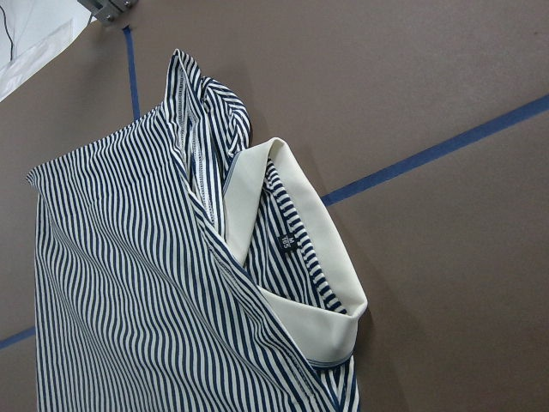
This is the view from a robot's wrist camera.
please estimate depth for the collar seen at (329, 242)
In metres, please. Digits only. -> 0.295
What distance separates the spot at pixel (298, 233) from the camera? In metres, please. Digits only. -> 0.311
is the spot at pixel (93, 345) closer than 0.5 m to the camera
(Y/N) -> Y
Compute the depth of the spot at pixel (350, 237) in camera coordinates. In metres, please. Digits only. -> 0.298
Identify the one closer to the camera: the spot at pixel (228, 182) or the spot at pixel (442, 250). -> spot at pixel (442, 250)
